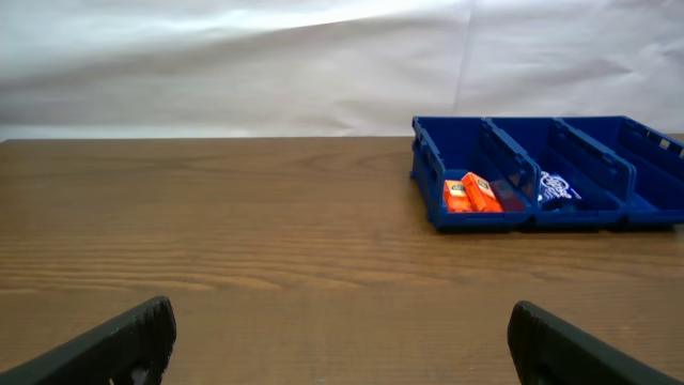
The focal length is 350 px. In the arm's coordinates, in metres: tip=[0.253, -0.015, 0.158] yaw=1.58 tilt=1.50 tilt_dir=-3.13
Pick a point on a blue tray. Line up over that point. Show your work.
Blue tray: at (618, 160)
Where the gripper would land: below the picture
Error right in the picture: about 0.281 m
Error up in the picture: about 0.279 m
Picture right, in the arm's axes = (cos(yaw), sin(yaw)) = (cos(1.58), sin(1.58)) = (-0.009, 1.000)
Picture up, in the arm's axes = (-sin(yaw), cos(yaw)) = (-1.000, -0.009)
Move = error right * picture right + error up * picture up = 0.281 * (-0.009, 1.000) + 0.279 * (-1.000, -0.009) = (-0.282, 0.278) m
New position = tip + move = (0.253, -0.015) + (-0.282, 0.278) = (-0.029, 0.263) m
Distance to move = sqrt((-0.282)^2 + 0.278^2) = 0.396 m
Lined up before moving (within 0.02 m)? 0.396 >= 0.02, so no
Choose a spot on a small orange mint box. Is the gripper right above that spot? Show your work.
Small orange mint box: at (478, 188)
Where the gripper would land: below the picture
Error right in the picture: about 0.148 m
Error up in the picture: about 0.290 m
Picture right, in the arm's axes = (cos(yaw), sin(yaw)) = (cos(1.58), sin(1.58)) = (-0.009, 1.000)
Picture up, in the arm's axes = (-sin(yaw), cos(yaw)) = (-1.000, -0.009)
Move = error right * picture right + error up * picture up = 0.148 * (-0.009, 1.000) + 0.290 * (-1.000, -0.009) = (-0.291, 0.145) m
New position = tip + move = (0.253, -0.015) + (-0.291, 0.145) = (-0.038, 0.130) m
Distance to move = sqrt((-0.291)^2 + 0.145^2) = 0.325 m
Lined up (within 0.02 m)? 0.325 >= 0.02, so no
